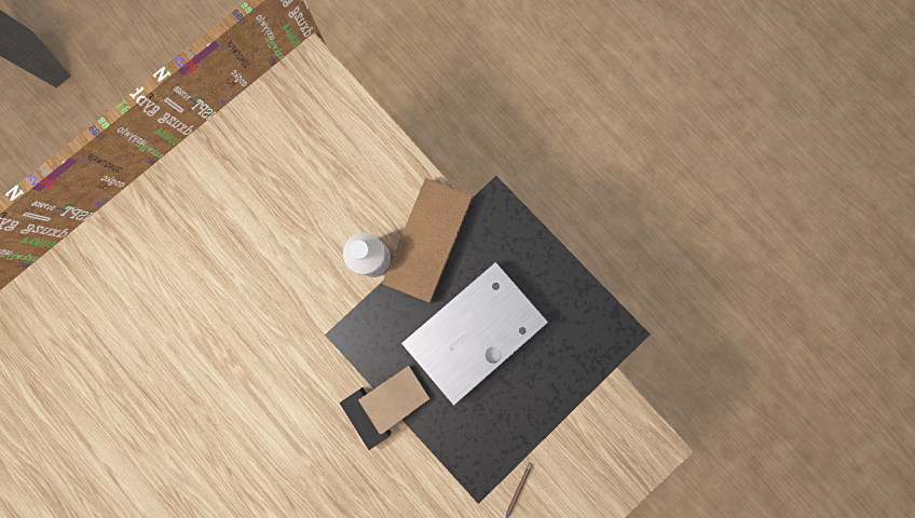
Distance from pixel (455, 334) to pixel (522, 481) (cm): 29.5
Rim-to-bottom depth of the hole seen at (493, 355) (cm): 2.0
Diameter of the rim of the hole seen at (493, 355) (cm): 2.9
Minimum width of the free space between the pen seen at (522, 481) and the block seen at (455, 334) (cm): 17.3
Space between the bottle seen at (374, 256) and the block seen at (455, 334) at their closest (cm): 12.1
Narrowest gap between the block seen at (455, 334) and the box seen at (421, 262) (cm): 2.3
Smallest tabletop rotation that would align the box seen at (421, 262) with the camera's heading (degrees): 19
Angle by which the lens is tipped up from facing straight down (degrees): 6
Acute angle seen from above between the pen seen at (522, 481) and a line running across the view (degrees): 64
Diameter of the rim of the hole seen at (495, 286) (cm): 1.4
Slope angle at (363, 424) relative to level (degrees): 0
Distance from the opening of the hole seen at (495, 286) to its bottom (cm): 2.7
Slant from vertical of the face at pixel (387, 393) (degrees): 67
